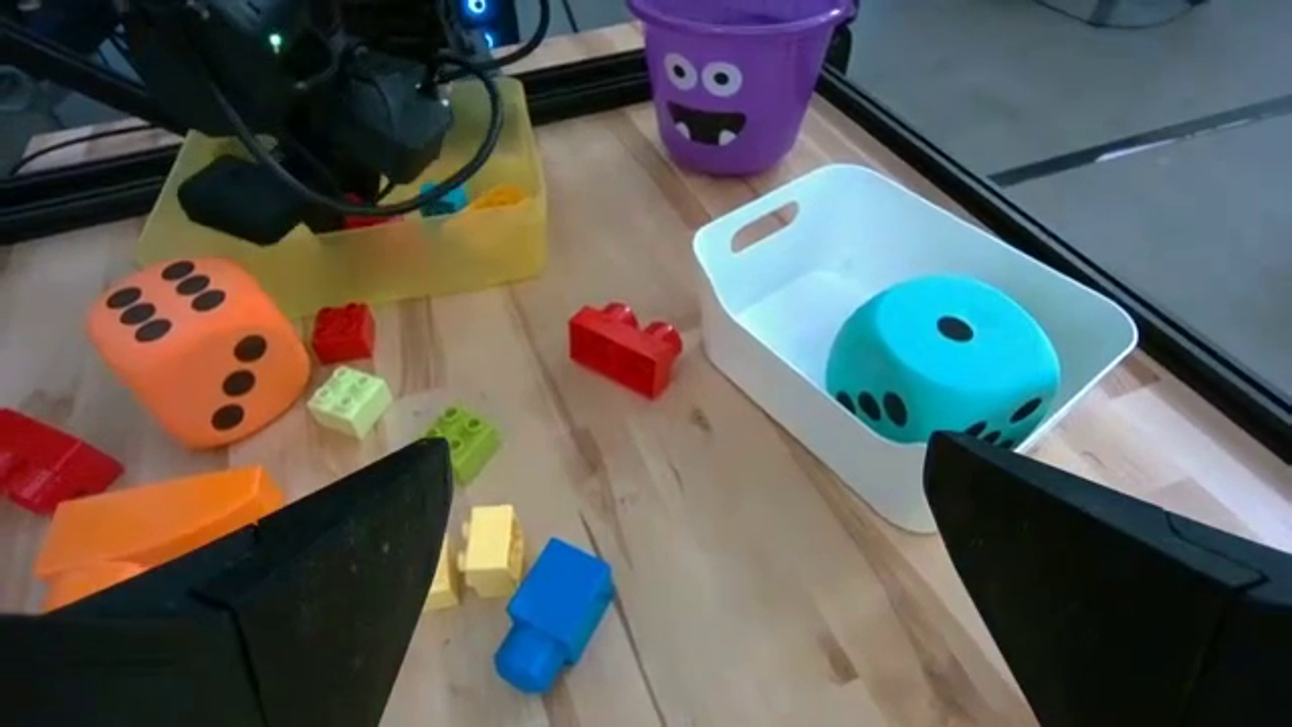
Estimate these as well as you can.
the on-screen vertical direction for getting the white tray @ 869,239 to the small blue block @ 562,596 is down
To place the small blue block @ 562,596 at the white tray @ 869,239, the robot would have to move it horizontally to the right in the image.
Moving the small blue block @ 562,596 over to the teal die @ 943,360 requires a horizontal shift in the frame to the right.
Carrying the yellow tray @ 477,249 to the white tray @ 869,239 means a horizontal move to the right in the frame.
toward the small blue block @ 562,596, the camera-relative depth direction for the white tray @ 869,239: closer
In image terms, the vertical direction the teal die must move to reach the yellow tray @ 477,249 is up.
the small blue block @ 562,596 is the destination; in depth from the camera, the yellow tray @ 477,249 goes closer
